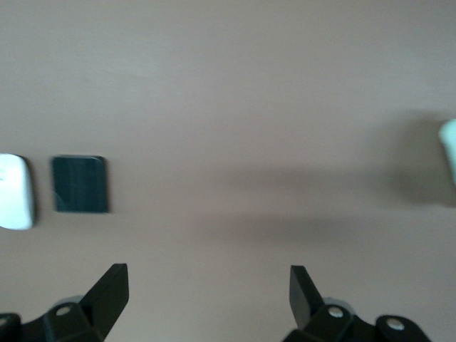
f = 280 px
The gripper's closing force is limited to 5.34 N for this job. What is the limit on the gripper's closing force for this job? The closing force is limited to 5.34 N.
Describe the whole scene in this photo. A robot gripper's black fingers reach in from the bottom over a plain, pale greyish-beige surface. A rounded white object and a dark, squarish item sit at the left, while a pale object is cut off by the right edge. Soft shadows fall across the surface on the right.
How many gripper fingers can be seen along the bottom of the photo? There are two gripper fingers.
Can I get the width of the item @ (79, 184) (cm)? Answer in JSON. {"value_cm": 7.6}
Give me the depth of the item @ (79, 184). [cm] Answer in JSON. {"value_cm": 39.1}
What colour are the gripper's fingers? Black
